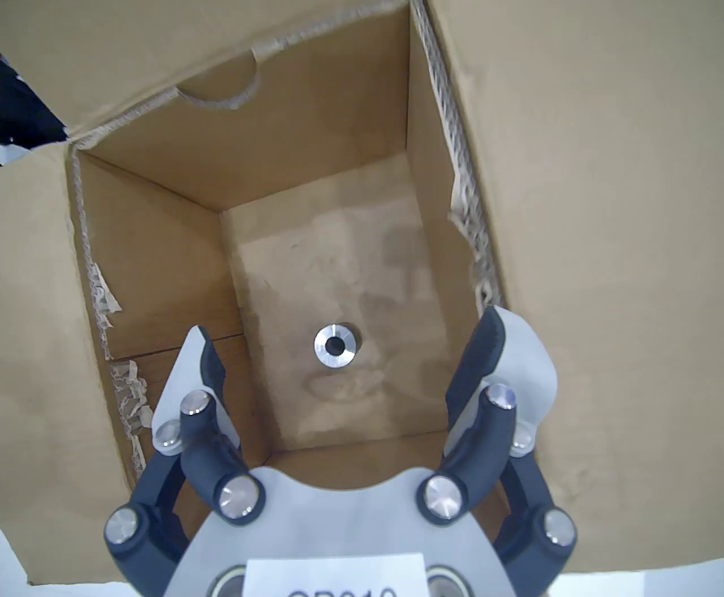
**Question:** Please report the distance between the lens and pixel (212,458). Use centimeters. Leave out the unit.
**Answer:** 6

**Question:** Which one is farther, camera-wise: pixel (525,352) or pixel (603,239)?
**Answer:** pixel (603,239)

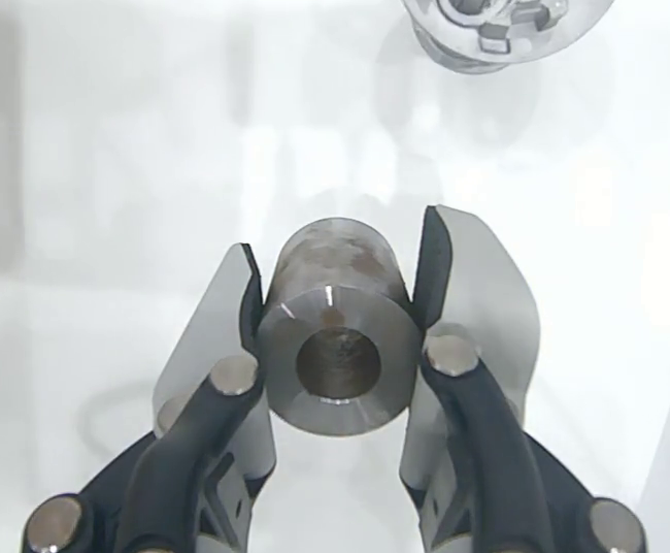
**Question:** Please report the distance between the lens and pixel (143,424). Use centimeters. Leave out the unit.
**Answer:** 23

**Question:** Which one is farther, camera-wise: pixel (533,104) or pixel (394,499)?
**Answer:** pixel (394,499)

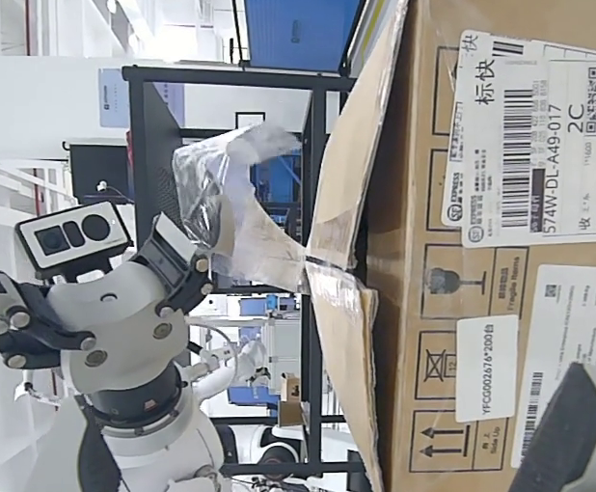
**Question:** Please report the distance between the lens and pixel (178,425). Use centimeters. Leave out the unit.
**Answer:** 31

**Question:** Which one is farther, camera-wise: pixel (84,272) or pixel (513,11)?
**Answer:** pixel (84,272)

